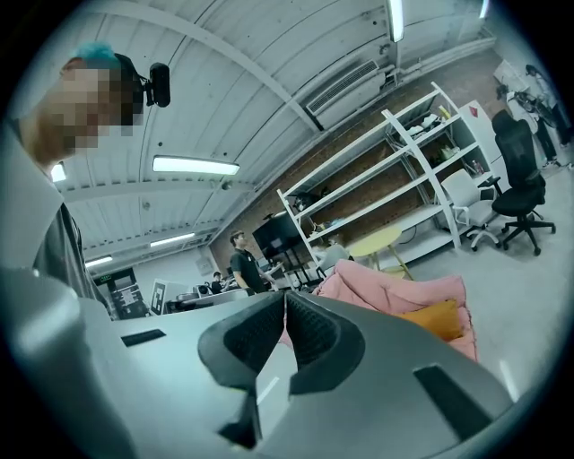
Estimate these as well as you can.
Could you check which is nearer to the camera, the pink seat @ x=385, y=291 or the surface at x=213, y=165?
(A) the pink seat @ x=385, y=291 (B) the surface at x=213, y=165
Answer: A
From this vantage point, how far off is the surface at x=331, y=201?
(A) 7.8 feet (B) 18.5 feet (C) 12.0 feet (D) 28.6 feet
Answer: A
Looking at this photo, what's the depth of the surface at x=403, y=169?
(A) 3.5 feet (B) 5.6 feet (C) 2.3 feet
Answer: B
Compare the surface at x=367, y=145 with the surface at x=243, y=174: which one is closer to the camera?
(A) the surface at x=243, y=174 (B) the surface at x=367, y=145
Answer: B
